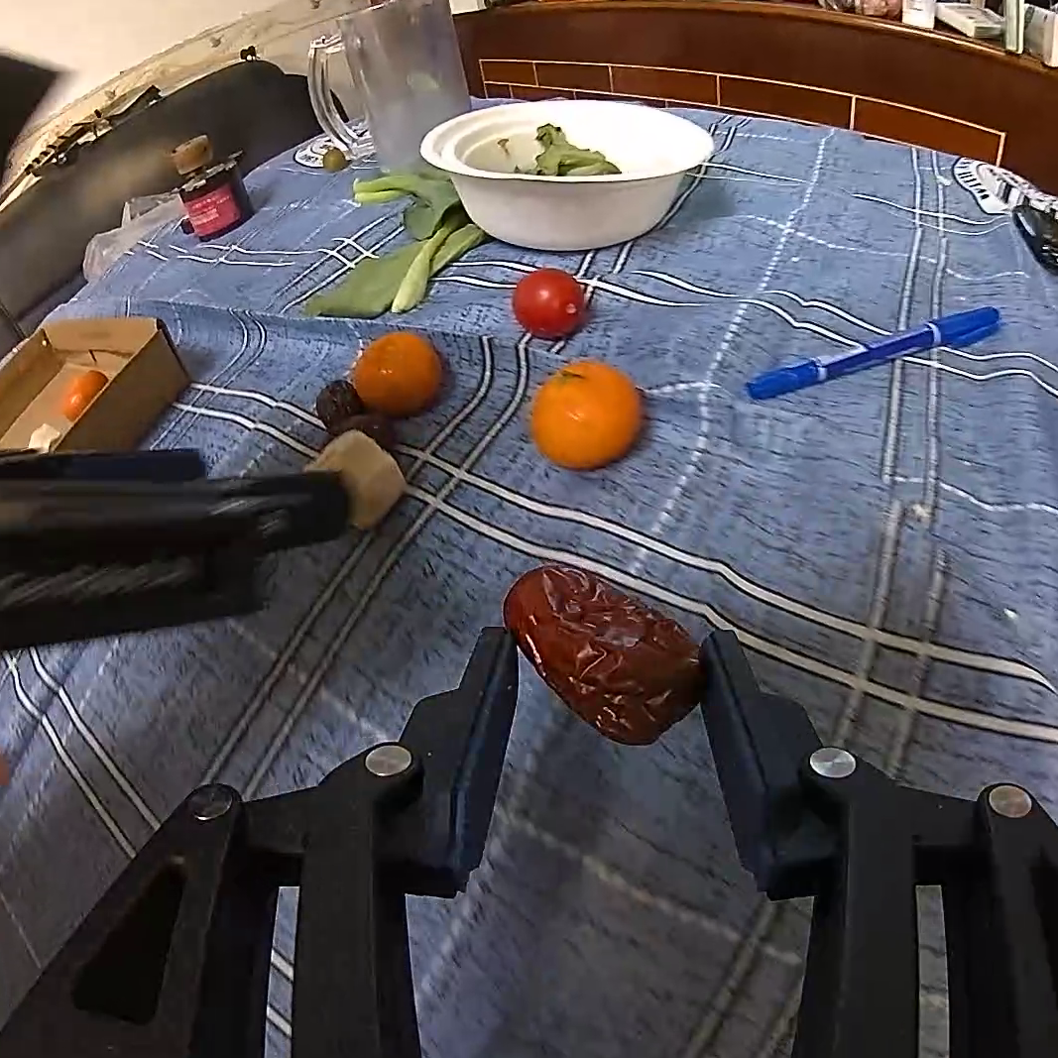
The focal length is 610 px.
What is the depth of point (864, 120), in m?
0.639
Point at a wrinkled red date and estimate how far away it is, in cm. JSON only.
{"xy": [601, 653], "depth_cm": 10.8}
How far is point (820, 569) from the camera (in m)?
0.165
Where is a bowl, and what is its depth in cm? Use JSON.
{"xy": [568, 186], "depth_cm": 24.6}
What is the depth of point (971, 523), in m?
0.168
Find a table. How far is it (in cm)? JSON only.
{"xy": [861, 496], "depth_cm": 17.8}
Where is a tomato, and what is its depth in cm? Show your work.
Position in the image: (549, 302)
Opposite edges: (511, 304), (587, 304)
Size in pixels = 587 - 511 = 76 px
Actual size ≈ 3.2 cm
Depth = focal length * actual size / size in pixels = 610 * 3.2 / 76 = 25.7 cm
